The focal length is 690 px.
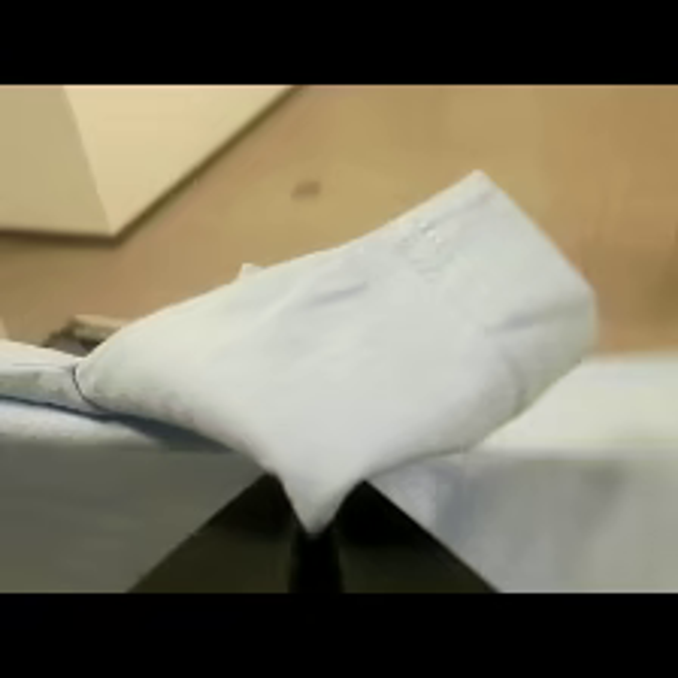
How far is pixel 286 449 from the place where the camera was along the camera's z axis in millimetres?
121

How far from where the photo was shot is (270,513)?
0.126 meters

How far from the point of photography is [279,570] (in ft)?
0.358

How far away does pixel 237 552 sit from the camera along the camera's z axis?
0.109m

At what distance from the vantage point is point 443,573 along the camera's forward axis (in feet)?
0.337

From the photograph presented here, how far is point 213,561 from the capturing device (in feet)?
0.348

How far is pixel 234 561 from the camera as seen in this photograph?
0.106 metres
